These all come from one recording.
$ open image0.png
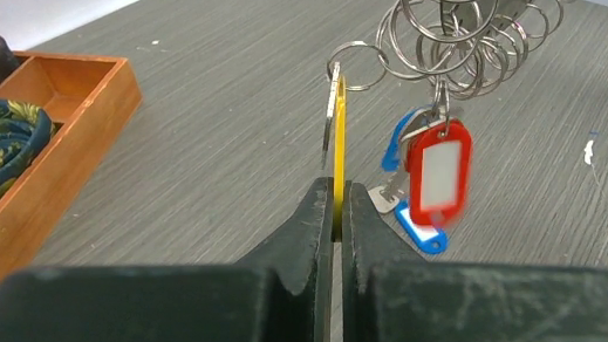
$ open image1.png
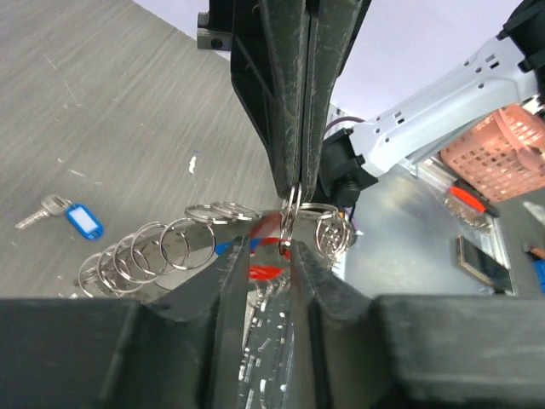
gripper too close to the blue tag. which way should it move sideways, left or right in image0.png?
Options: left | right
left
